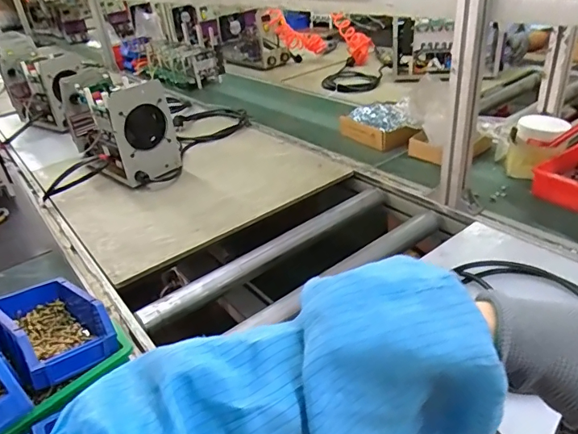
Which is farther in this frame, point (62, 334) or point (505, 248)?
point (505, 248)

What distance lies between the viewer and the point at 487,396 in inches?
8.75

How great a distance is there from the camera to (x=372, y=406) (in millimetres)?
238

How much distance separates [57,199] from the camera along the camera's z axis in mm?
1149

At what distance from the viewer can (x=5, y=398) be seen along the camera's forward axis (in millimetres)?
471

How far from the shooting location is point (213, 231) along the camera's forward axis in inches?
37.17

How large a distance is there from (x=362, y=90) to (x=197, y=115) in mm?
626

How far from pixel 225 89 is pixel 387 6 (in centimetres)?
122.0

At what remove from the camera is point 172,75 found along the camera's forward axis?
199.3 centimetres

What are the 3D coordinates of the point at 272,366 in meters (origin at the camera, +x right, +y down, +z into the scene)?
(-0.009, 0.079, 0.240)

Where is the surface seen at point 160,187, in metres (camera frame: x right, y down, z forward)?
(-0.325, -0.074, 1.141)

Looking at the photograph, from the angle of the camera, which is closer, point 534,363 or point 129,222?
point 534,363

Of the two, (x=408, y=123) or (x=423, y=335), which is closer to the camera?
(x=423, y=335)

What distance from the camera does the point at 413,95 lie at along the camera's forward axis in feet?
3.615

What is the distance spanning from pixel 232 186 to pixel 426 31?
93.7cm

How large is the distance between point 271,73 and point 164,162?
3.424 ft

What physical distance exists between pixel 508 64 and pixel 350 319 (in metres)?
1.734

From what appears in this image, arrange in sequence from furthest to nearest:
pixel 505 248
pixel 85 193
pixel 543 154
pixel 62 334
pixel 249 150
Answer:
pixel 249 150 → pixel 85 193 → pixel 543 154 → pixel 505 248 → pixel 62 334

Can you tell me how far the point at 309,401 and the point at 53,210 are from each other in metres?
1.056

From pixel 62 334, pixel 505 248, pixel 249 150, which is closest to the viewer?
pixel 62 334

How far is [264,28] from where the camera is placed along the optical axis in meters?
1.929

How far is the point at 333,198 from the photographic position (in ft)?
3.615

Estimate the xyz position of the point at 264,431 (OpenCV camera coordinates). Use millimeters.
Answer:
(-12, 106, 224)
